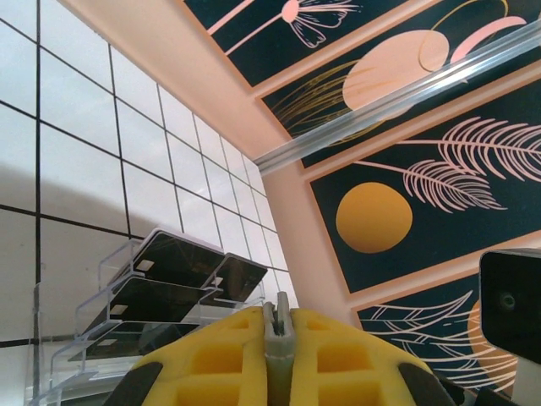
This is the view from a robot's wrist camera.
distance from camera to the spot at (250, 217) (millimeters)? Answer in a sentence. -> The spot at (250, 217) appears at a camera distance of 711 millimetres.
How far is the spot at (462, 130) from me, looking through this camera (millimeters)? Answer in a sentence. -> Relative to the camera, the spot at (462, 130) sits at a depth of 786 millimetres.
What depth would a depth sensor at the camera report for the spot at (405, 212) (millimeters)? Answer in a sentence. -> As far as I can tell, the spot at (405, 212) is 790 millimetres from the camera.
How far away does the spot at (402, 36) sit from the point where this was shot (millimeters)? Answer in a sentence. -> In this image, the depth of the spot at (402, 36) is roughly 684 millimetres.
